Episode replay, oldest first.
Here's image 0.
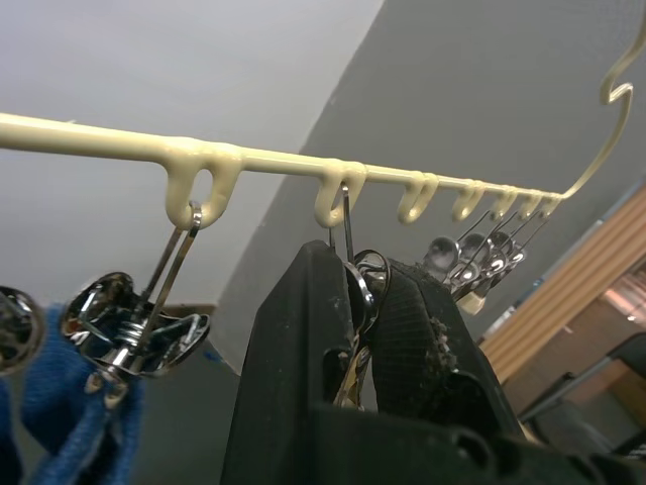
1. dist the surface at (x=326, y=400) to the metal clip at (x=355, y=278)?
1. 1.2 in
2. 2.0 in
1
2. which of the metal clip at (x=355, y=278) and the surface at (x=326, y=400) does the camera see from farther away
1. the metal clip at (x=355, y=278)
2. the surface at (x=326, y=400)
1
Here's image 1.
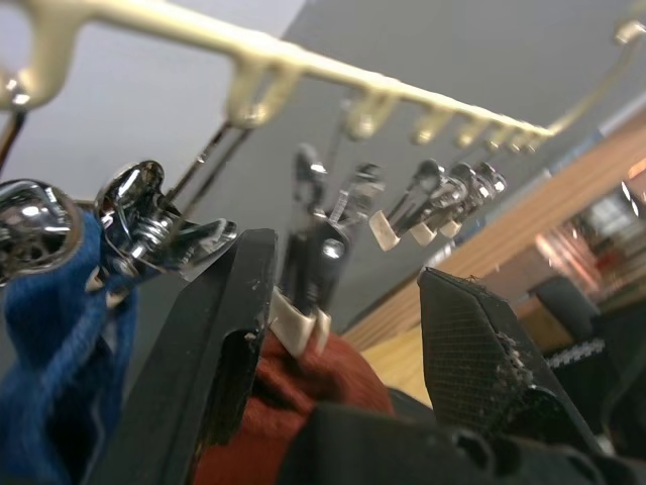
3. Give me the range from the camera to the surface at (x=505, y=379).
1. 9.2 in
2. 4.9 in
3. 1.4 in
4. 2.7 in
4
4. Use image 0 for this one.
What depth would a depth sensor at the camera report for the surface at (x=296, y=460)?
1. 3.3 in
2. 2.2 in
2
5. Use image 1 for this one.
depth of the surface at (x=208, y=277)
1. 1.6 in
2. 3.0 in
2
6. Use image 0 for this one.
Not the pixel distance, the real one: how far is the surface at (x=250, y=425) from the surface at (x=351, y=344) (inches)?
0.8 in
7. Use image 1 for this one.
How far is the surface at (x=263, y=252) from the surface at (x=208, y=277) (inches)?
0.5 in
